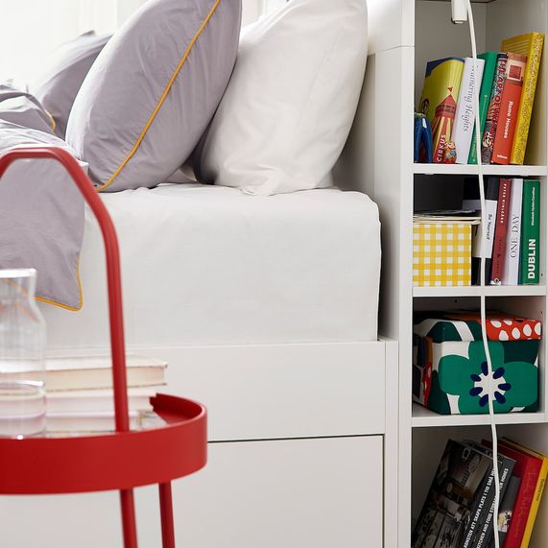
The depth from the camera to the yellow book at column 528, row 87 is 8.7ft.
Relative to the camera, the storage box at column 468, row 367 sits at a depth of 8.7ft.
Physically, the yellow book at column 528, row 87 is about 0.8ft in length.
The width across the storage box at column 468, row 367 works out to 0.7ft.
